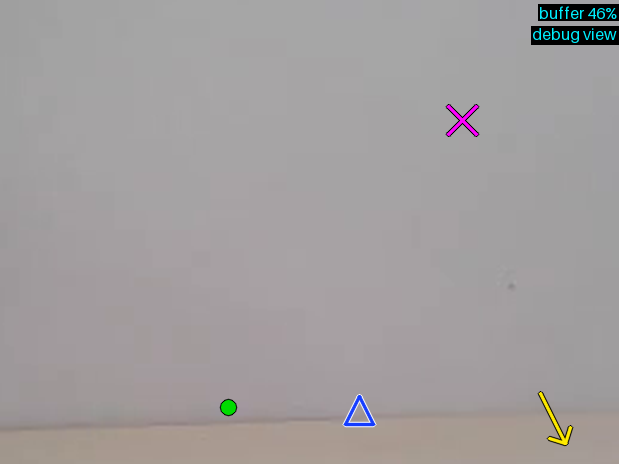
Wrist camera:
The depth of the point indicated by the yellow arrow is 66.6 centimetres.
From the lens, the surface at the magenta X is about 65.6 centimetres away.
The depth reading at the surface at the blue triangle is 71.0 centimetres.
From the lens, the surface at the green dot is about 70.8 centimetres away.
